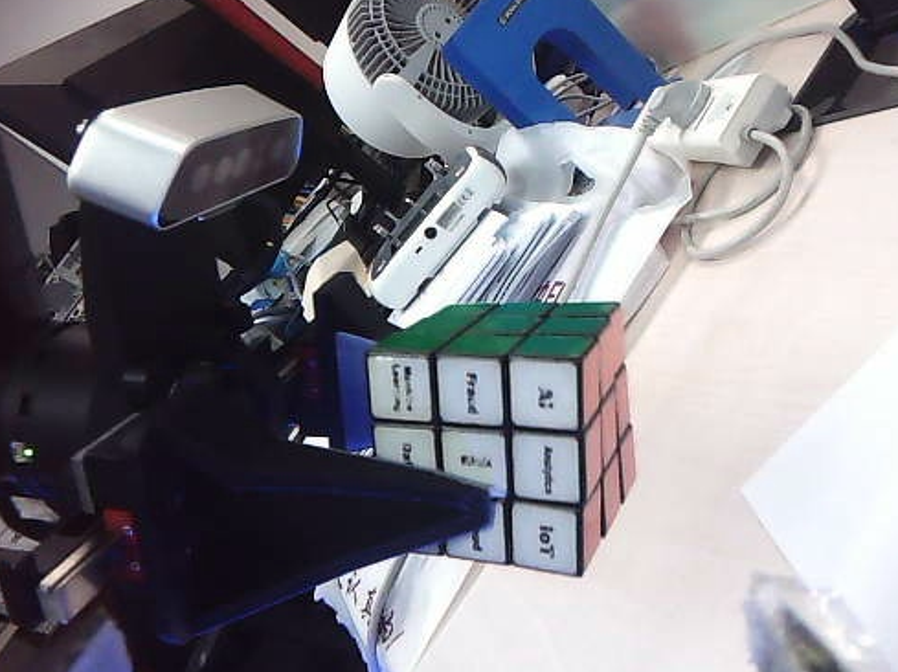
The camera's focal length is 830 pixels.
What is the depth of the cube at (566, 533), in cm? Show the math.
Physical size ≈ 2.3 cm
Edges: (511, 533), (599, 533)
Apparent size = 599 - 511 = 88 px
Distance from the camera = focal length * physical size / apparent size = 830 * 2.3 / 88 = 21.7 cm
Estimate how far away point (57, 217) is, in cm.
305.2
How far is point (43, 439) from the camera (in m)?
0.242
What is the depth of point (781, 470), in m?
0.382
